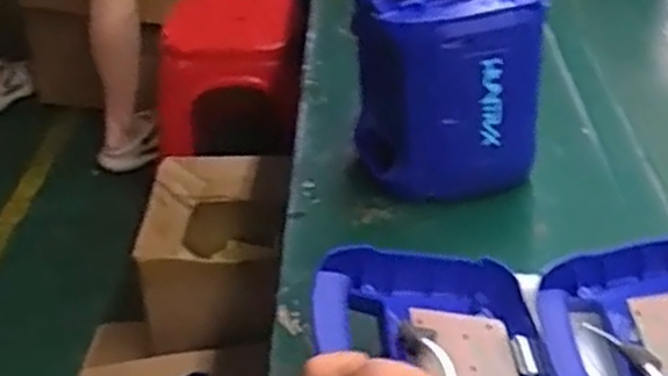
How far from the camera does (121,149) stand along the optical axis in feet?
7.047

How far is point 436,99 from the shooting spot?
79.1 cm

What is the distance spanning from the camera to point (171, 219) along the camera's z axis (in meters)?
1.548

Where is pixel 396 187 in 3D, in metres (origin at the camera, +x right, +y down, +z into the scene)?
(0.067, -0.001, 0.852)

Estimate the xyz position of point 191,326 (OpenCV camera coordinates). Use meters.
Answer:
(-0.240, 0.242, 1.531)

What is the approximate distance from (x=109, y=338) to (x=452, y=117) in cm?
105.0

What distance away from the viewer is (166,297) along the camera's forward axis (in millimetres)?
1516

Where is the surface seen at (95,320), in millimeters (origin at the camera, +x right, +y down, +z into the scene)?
(-447, 255, 1723)

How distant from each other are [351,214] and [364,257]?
206 millimetres

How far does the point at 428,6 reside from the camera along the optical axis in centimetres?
74.1

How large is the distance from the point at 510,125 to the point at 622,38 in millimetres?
772

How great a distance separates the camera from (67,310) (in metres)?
1.740

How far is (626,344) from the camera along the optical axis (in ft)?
2.040

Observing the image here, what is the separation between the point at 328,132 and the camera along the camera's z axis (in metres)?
0.980

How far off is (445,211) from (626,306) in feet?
0.784

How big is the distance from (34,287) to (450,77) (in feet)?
4.204

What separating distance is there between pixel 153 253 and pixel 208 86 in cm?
37.6

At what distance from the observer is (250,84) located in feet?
5.672
